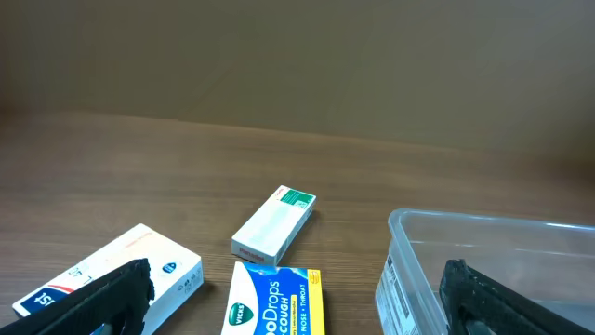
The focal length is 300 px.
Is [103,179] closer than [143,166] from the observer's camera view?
Yes

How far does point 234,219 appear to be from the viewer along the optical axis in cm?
36.6

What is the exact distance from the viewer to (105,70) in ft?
1.765

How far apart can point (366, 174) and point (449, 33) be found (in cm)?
29.8

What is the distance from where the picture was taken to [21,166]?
403 mm

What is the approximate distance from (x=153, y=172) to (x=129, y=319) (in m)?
0.382

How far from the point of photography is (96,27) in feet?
1.647

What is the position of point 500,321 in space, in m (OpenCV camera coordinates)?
(0.046, 0.035, 0.068)

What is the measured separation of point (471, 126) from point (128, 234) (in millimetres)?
655

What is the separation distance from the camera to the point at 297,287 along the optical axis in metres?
0.256

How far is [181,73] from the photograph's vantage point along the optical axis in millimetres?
548

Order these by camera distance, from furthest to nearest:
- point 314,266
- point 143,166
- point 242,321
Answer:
point 143,166 → point 314,266 → point 242,321

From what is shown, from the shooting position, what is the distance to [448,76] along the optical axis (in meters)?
0.579

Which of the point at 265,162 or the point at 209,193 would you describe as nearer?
the point at 209,193

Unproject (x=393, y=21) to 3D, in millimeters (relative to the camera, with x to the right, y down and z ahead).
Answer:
(166, -255, 523)

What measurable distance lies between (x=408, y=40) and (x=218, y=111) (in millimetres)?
378

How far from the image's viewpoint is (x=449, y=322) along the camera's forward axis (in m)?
0.090

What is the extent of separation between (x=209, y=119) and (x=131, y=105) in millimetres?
147

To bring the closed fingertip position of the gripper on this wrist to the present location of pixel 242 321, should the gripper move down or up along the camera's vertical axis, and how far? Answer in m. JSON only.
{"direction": "down", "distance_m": 0.079}

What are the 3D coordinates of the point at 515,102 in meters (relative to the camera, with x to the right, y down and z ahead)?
(0.446, -0.134, 0.614)

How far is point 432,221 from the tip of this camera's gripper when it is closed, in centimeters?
19.2

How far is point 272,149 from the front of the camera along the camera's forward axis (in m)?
0.542

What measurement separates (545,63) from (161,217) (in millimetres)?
723

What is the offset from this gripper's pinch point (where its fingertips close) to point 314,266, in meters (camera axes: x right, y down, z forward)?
(0.018, 0.069, 0.221)

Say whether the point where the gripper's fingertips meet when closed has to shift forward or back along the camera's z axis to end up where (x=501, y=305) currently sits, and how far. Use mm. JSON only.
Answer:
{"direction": "back", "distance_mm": 28}

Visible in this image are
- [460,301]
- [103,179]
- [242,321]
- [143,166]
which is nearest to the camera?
[460,301]
